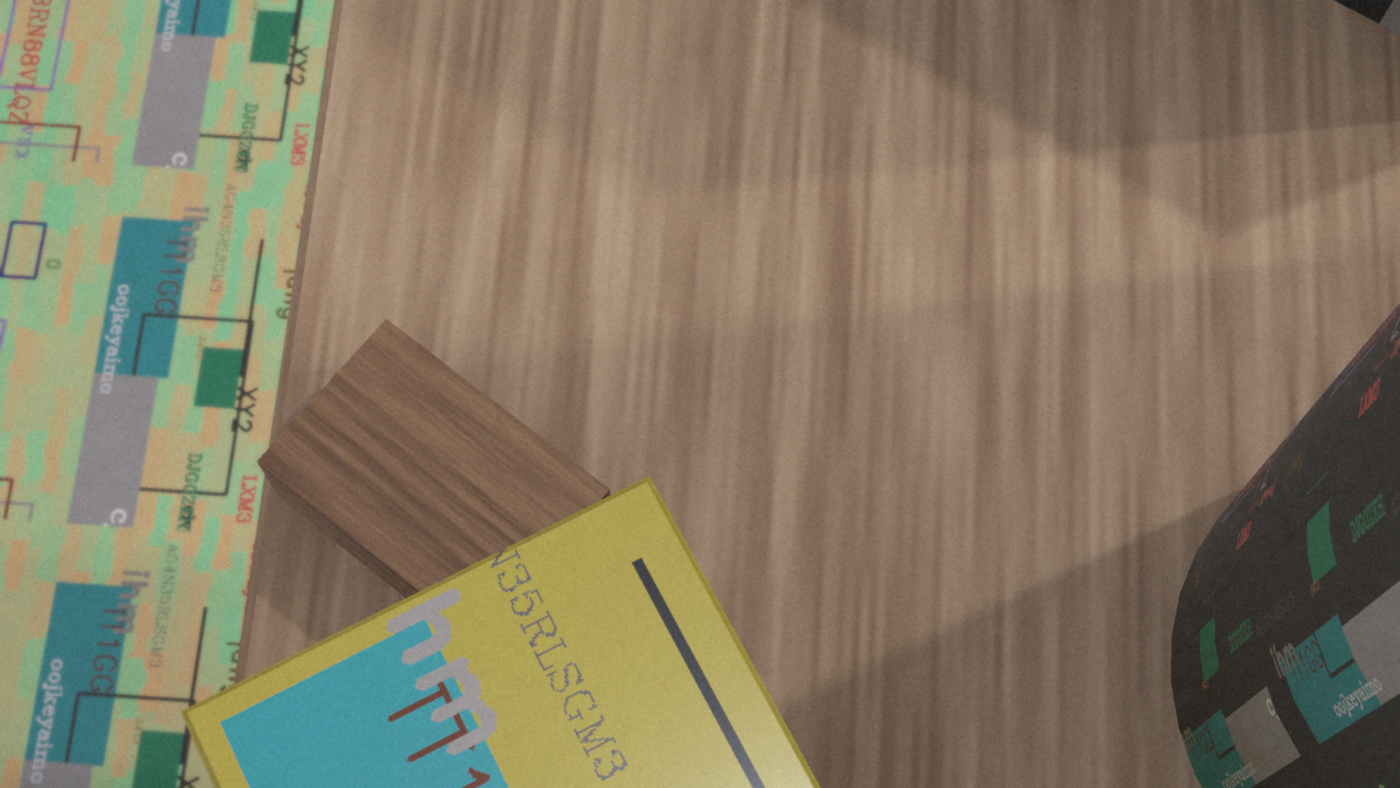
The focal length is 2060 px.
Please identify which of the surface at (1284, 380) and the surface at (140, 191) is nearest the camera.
Depth-wise, of the surface at (1284, 380) and the surface at (140, 191), the nearer is the surface at (1284, 380).
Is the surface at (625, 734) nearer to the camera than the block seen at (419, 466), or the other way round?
When the block seen at (419, 466) and the surface at (625, 734) are compared by distance to the camera, the closer is the surface at (625, 734).
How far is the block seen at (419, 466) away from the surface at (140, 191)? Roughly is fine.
Taking depth into account, the block seen at (419, 466) and the surface at (140, 191) are 93 centimeters apart.
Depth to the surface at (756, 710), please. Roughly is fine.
The surface at (756, 710) appears at a camera distance of 24 centimeters.
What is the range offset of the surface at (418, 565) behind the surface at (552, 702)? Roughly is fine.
The distance from the camera to the surface at (418, 565) minus the distance to the surface at (552, 702) comes out to 6 centimeters.
